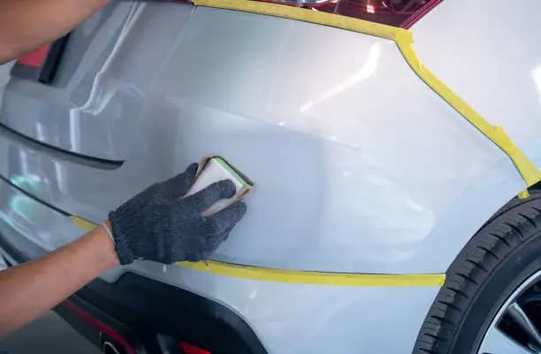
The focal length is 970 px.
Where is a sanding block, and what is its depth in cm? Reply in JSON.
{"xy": [217, 174], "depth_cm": 132.6}
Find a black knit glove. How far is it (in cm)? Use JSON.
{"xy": [174, 220], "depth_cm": 130.8}
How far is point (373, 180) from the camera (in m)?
1.329
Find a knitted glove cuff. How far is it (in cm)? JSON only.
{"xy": [122, 235], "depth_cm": 131.8}
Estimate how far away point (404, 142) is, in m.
1.331
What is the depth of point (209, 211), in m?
1.341
